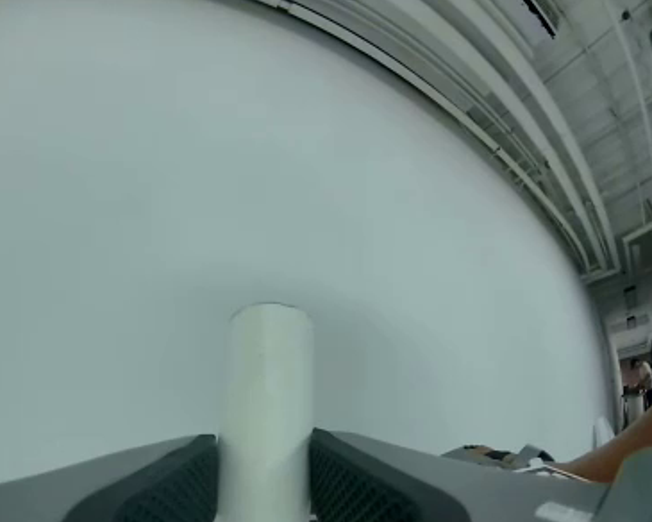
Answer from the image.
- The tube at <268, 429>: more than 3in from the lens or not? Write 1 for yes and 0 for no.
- 1
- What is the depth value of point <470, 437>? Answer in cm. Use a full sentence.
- The estimated depth of point <470, 437> from the camera is 49.8cm.
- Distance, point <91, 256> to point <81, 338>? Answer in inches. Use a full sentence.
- Between point <91, 256> and point <81, 338>, the distance is 4.1in.
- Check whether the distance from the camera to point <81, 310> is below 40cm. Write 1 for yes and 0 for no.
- 1
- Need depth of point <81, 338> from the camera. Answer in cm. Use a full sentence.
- The distance from the camera to point <81, 338> is 21.1cm.
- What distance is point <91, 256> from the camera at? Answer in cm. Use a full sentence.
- Point <91, 256> lies at roughly 25.3cm from the camera.
